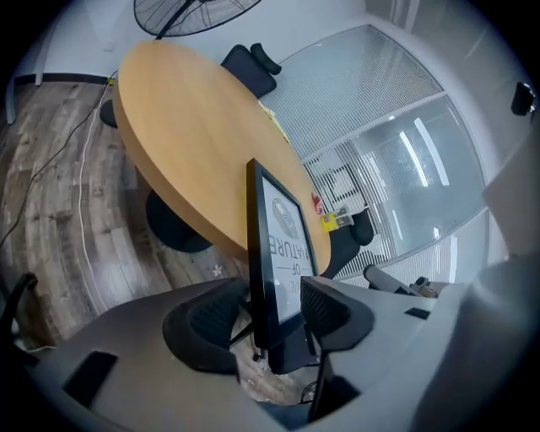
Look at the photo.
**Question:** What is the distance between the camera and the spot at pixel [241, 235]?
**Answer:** 114 mm or so.

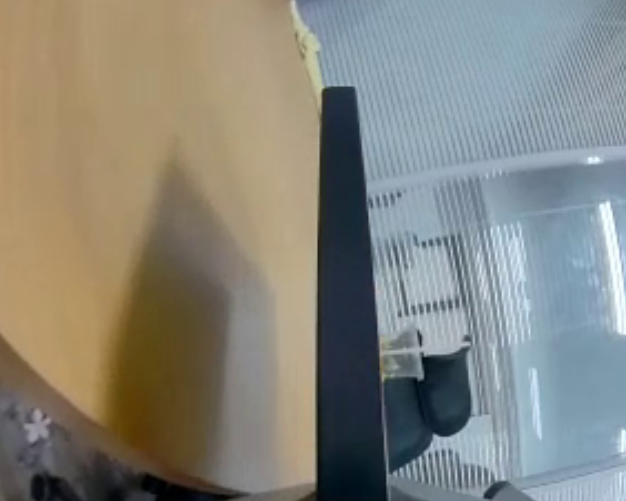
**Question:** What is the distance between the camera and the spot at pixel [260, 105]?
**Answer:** 357 mm or so.

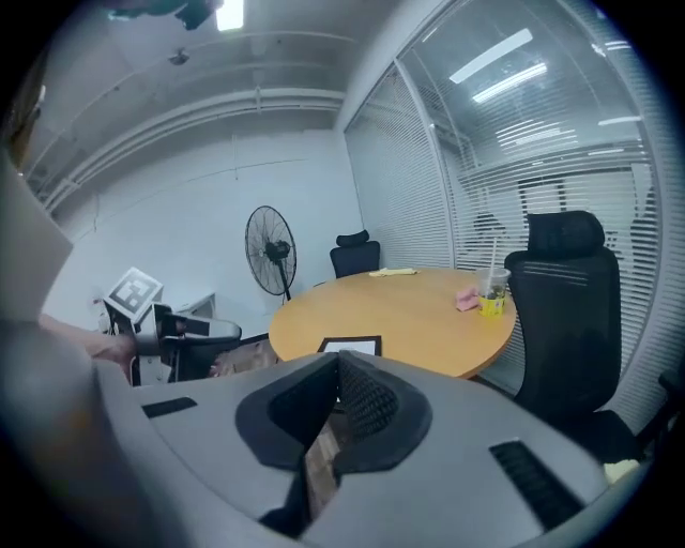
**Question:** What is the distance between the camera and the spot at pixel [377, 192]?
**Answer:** 1465 mm or so.

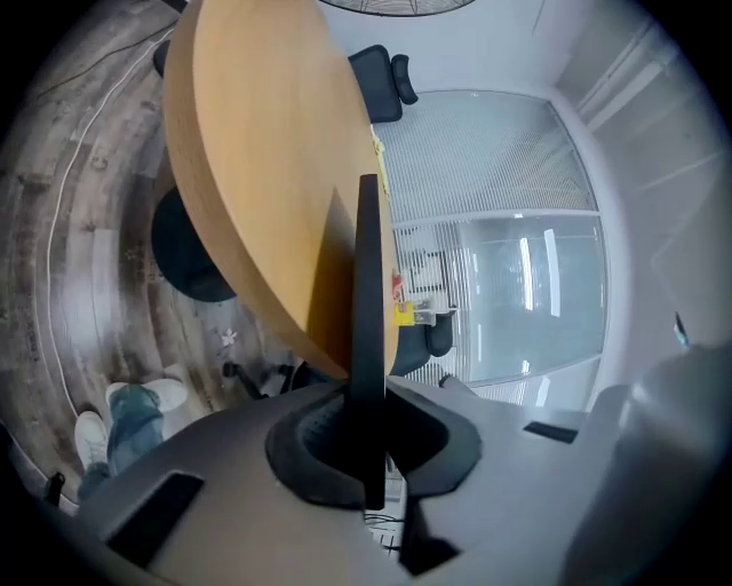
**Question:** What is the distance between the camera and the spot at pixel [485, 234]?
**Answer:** 895 mm or so.

